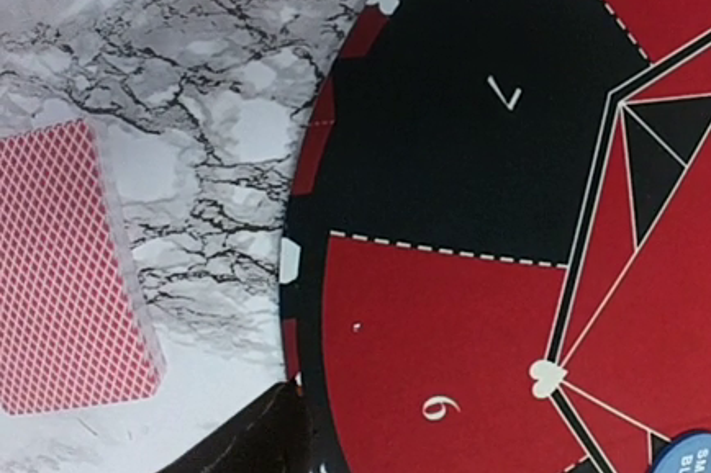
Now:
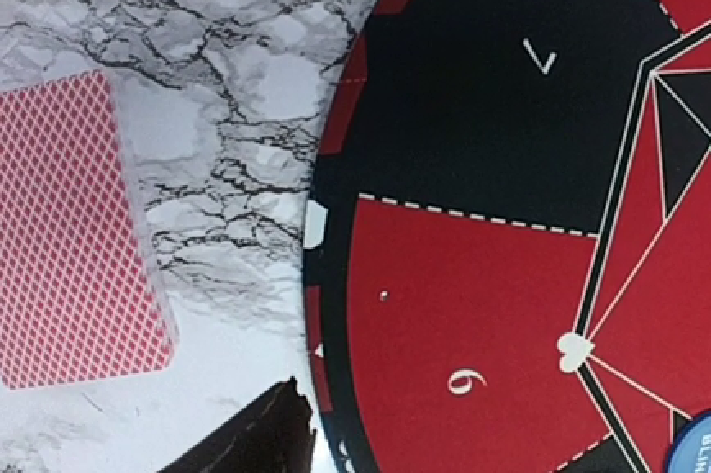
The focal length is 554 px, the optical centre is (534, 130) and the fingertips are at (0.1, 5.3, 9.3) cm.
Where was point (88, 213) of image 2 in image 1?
[77, 253]
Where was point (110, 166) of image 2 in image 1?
[95, 209]
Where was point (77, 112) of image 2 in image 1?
[63, 158]
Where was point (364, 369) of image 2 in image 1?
[341, 396]
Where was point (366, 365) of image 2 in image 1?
[342, 393]
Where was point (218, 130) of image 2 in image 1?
[196, 172]
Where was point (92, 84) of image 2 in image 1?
[75, 133]
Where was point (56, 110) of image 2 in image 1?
[43, 157]
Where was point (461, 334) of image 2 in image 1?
[433, 363]
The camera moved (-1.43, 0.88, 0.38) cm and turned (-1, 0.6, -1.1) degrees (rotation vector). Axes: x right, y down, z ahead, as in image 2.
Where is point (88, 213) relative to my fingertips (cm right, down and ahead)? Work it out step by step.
Match in image 1: (77, 253)
Lens distortion: too large to triangulate
Depth by eye: about 12.1 cm
Right of the camera: about -12.7 cm
Down from the camera: about 2.4 cm
From the fingertips = (right, down, depth) - fingertips = (-12.7, 2.4, 12.1) - (0.1, 5.3, 9.3) = (-12.8, -2.9, 2.8) cm
Would closing now pinch that exact spot? no
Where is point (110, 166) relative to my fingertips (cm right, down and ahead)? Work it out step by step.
Match in image 1: (95, 209)
Lens distortion: too large to triangulate
Depth by eye: about 12.4 cm
Right of the camera: about -11.9 cm
Down from the camera: about 1.0 cm
From the fingertips = (right, down, depth) - fingertips = (-11.9, 1.0, 12.4) - (0.1, 5.3, 9.3) = (-12.0, -4.3, 3.1) cm
Would closing now pinch that exact spot? no
